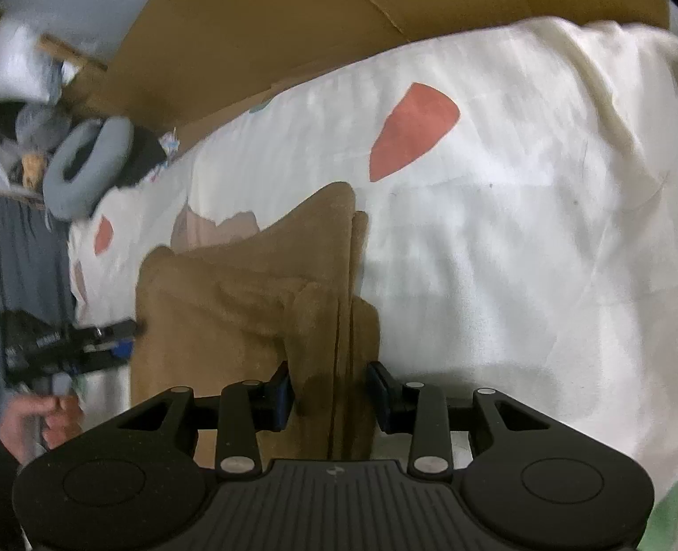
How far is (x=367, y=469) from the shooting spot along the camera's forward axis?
0.057 metres

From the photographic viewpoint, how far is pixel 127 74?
1.396ft

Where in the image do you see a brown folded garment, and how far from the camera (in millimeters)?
(251, 310), 186 millimeters

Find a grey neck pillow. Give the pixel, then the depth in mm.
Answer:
(89, 159), 511 mm

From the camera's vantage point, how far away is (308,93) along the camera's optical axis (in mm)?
285

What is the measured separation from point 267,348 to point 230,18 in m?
0.352

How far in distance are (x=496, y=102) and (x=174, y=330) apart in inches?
10.13

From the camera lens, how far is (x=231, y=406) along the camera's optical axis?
7.9cm

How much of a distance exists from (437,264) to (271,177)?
17.4 cm

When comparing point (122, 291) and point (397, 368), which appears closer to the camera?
point (397, 368)

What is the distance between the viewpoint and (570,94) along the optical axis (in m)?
0.122

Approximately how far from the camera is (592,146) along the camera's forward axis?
0.113 meters

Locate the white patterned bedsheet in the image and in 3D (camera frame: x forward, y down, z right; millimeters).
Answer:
[517,256], at (130, -9, 78)

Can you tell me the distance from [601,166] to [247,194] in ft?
0.873

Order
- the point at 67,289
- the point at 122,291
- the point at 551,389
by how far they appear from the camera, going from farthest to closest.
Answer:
1. the point at 67,289
2. the point at 122,291
3. the point at 551,389

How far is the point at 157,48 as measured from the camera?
0.346m

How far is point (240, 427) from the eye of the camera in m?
0.067

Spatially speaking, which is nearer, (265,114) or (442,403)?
(442,403)

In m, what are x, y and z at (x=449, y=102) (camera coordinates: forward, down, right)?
(0.177, -0.108, 0.068)

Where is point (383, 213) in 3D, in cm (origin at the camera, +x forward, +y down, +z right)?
(18.5, -3.5, 2.5)
